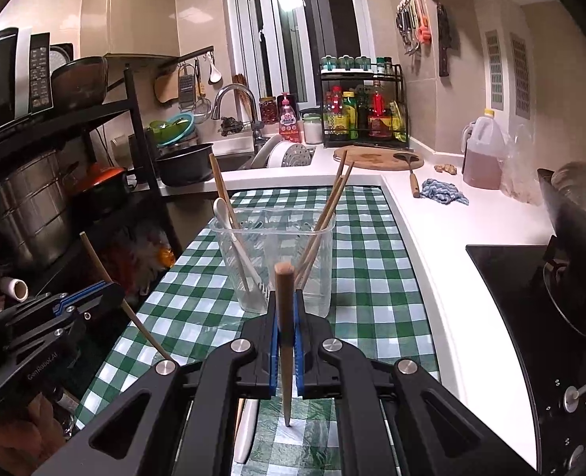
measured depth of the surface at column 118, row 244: 74.8 centimeters.
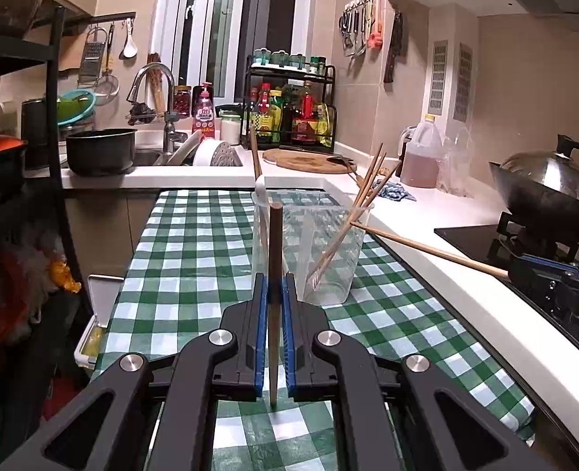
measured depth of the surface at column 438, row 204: 74.3 centimeters.
